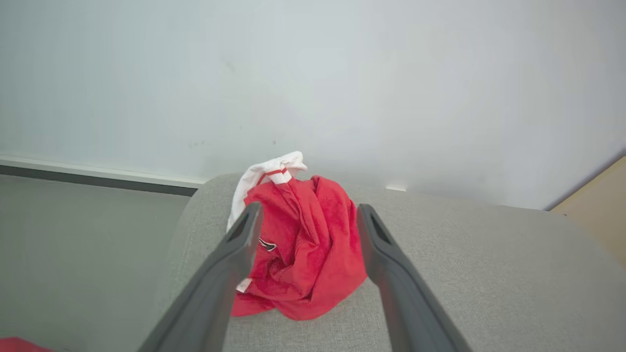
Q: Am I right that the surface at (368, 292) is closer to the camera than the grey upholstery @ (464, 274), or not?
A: Yes.
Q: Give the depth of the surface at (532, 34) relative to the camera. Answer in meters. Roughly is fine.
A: About 0.45m.
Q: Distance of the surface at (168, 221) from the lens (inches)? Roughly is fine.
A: About 27in.
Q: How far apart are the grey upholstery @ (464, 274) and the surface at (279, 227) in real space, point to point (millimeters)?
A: About 292mm.
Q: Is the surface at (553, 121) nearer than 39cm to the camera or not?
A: No.
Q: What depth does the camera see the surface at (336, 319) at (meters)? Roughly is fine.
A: About 0.27m.
